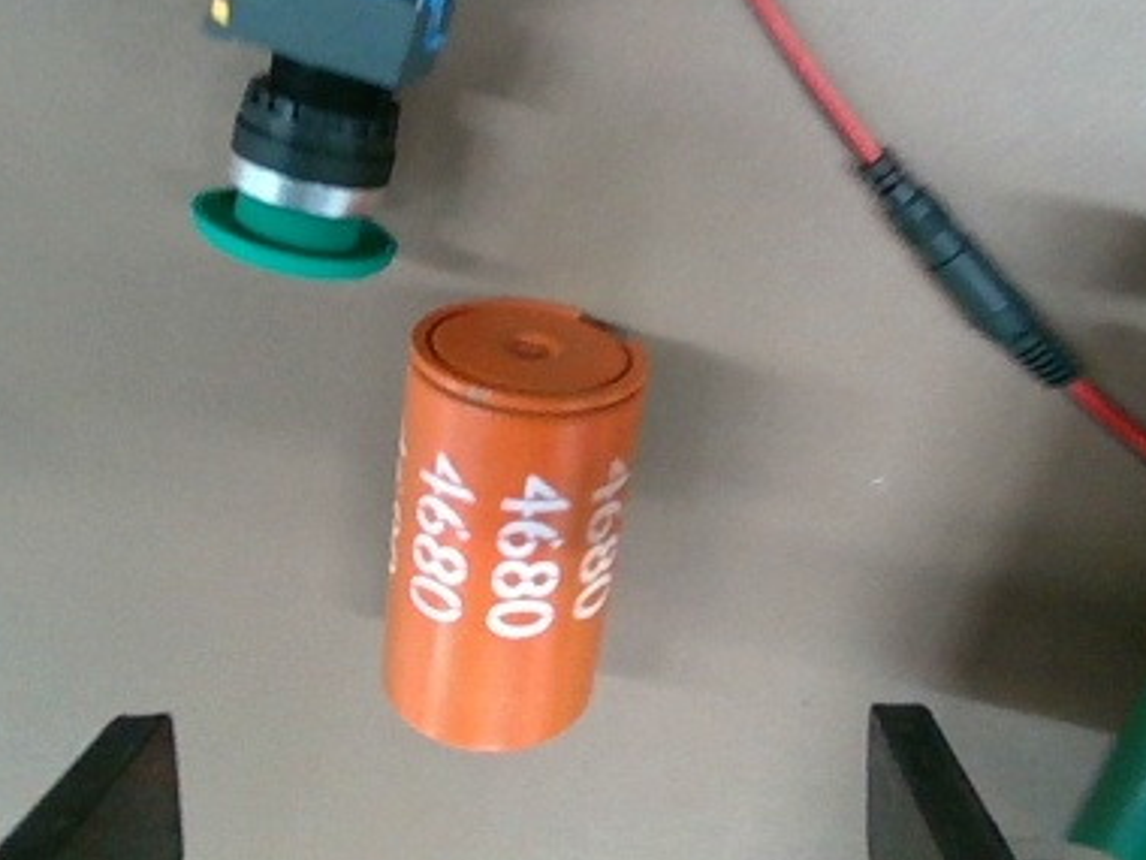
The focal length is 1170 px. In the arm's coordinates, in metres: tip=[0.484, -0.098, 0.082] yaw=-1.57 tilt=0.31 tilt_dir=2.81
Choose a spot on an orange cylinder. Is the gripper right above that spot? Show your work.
Orange cylinder: pixel (514, 532)
Where the gripper would land: (577, 517)
Offset right in the picture ~ -0.012 m
Offset up in the picture ~ -0.001 m
Picture right, in the arm's axes = (cos(yaw), sin(yaw)) = (cos(-1.57), sin(-1.57)) = (0.001, -1.000)
Picture up, in the arm's axes = (-sin(yaw), cos(yaw)) = (1.000, 0.001)
Move = offset right * picture right + offset up * picture up = -0.012 * (0.001, -1.000) + (-0.001) * (1.000, 0.001) = (-0.001, 0.012) m
Target = tip + move = (0.484, -0.098) + (-0.001, 0.012) = (0.483, -0.086) m
Distance to move = sqrt((-0.001)**2 + 0.012**2) = 0.012 m
Lined up (within 0.02 m)? 0.012 < 0.02, so yes
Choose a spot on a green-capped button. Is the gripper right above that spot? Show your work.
Green-capped button: pixel (333, 43)
Where the gripper would land: (577, 517)
Offset right in the picture ~ -0.042 m
Offset up in the picture ~ 0.085 m
Picture right, in the arm's axes = (cos(yaw), sin(yaw)) = (cos(-1.57), sin(-1.57)) = (0.001, -1.000)
Picture up, in the arm's axes = (-sin(yaw), cos(yaw)) = (1.000, 0.001)
Move = offset right * picture right + offset up * picture up = -0.042 * (0.001, -1.000) + 0.085 * (1.000, 0.001) = (0.085, 0.042) m
Target = tip + move = (0.484, -0.098) + (0.085, 0.042) = (0.569, -0.056) m
Distance to move = sqrt(0.085**2 + 0.042**2) = 0.095 m
Lined up (within 0.02 m)? 0.095 >= 0.02, so no
